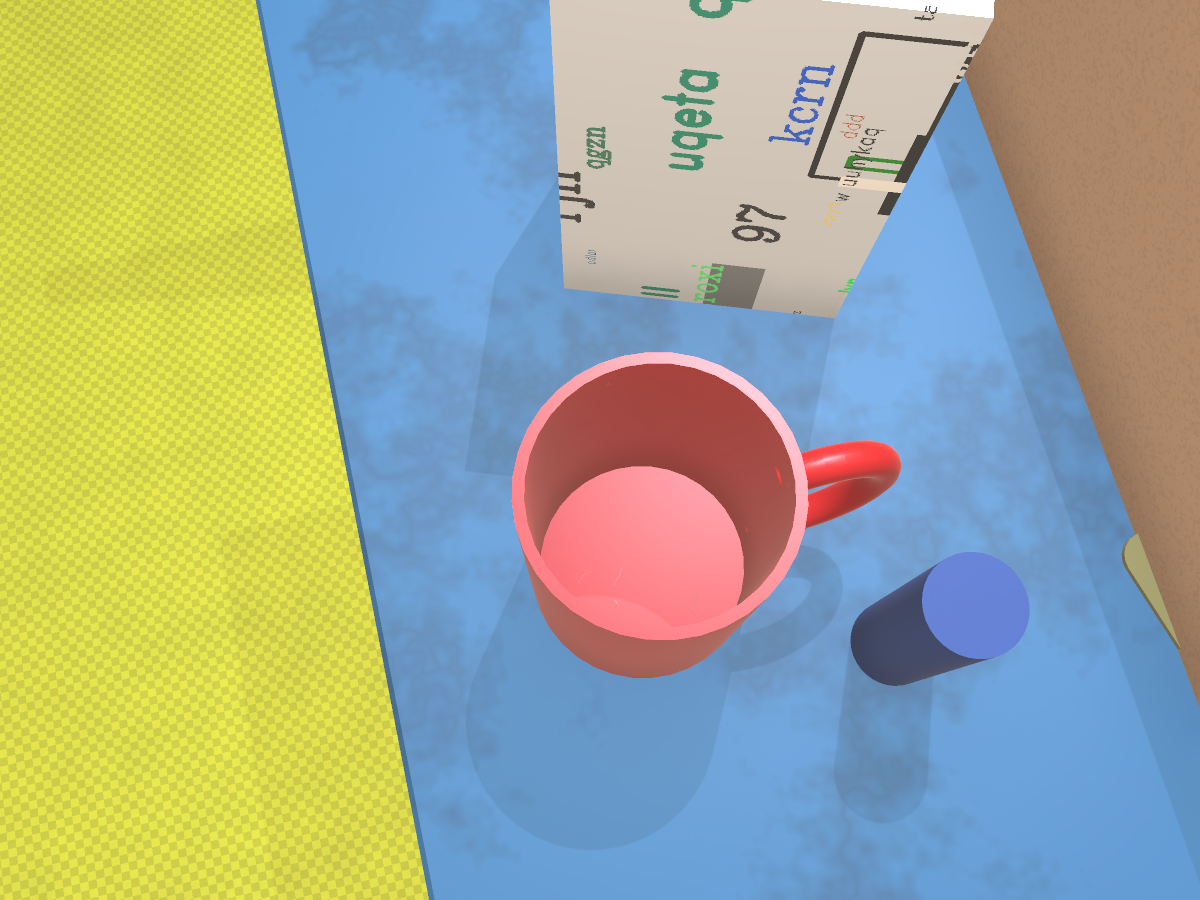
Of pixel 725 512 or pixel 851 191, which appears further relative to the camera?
pixel 725 512

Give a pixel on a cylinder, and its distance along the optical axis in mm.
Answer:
(942,620), 290 mm

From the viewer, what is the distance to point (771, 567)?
0.292 meters

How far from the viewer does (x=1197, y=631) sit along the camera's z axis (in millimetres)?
357

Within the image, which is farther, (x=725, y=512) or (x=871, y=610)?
(x=725, y=512)

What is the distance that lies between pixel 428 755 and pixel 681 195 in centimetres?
18.9

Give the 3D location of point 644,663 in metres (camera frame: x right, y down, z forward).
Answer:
(0.013, 0.060, 0.323)

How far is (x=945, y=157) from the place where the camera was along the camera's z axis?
421 millimetres

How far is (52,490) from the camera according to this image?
4.020ft

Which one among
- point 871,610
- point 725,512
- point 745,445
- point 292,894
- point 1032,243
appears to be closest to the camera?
point 745,445

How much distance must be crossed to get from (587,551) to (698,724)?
0.065 metres

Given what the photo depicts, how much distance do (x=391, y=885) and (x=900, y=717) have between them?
88.0 centimetres

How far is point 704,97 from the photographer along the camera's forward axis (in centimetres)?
28.4

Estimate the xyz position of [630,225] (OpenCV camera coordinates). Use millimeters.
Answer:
(9, -69, 353)

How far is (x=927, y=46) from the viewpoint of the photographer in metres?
0.255

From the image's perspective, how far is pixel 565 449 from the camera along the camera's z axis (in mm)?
326

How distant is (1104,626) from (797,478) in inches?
6.18

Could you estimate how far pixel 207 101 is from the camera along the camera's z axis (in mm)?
1360
